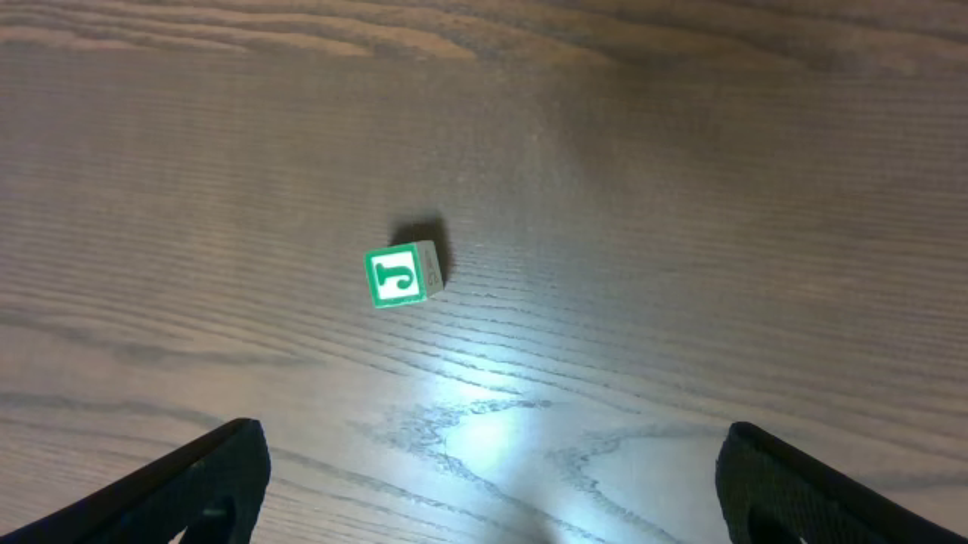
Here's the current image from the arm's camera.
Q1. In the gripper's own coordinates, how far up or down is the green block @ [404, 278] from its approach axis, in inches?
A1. down: 1.5 in

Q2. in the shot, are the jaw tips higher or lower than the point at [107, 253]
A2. lower

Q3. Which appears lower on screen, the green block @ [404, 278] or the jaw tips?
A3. the jaw tips

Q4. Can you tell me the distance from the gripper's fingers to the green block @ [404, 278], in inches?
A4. 6.3 in

